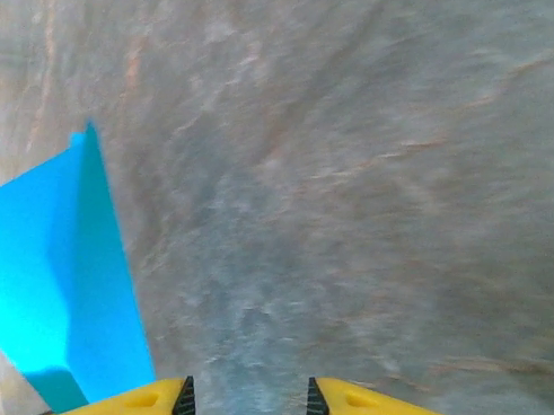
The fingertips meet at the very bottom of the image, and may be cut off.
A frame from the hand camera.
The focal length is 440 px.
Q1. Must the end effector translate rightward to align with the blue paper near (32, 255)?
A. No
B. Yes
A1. A

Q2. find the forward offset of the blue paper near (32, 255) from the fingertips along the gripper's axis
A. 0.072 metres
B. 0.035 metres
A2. A

